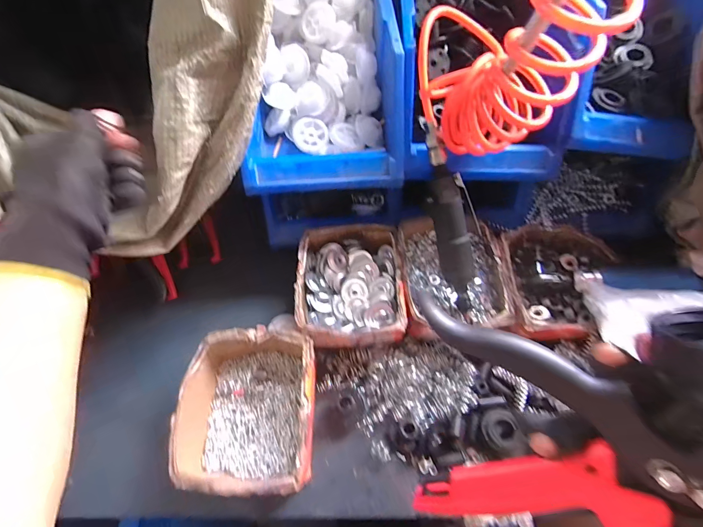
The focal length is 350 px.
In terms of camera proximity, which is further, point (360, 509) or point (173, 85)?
point (360, 509)

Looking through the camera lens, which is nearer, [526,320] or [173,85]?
[173,85]

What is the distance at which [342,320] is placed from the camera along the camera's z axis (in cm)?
46.4

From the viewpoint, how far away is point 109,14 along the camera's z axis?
16.06 inches

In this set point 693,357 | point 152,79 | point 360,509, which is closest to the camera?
point 693,357

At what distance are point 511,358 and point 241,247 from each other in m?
0.516

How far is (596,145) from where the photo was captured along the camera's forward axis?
40.2 cm

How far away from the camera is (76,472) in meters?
0.409

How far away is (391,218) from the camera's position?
52.6cm

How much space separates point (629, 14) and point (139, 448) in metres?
0.699

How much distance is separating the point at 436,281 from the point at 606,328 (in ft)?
0.669

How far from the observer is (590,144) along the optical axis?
0.401 meters

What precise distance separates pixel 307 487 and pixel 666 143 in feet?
1.929

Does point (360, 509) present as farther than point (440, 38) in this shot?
No

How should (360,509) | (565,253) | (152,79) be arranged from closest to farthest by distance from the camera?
(152,79)
(360,509)
(565,253)

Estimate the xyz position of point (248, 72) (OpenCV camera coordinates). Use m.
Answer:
(-0.093, -0.173, 0.314)

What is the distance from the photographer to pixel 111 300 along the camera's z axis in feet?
1.587

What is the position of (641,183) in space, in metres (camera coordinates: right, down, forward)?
(0.444, -0.123, 0.530)

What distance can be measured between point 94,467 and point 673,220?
813mm

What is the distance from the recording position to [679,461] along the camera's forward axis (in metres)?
0.165

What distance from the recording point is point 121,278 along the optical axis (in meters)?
0.494

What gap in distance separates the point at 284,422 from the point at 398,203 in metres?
0.335

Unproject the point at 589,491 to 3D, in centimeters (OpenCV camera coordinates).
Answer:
(13.0, 12.4, 18.9)
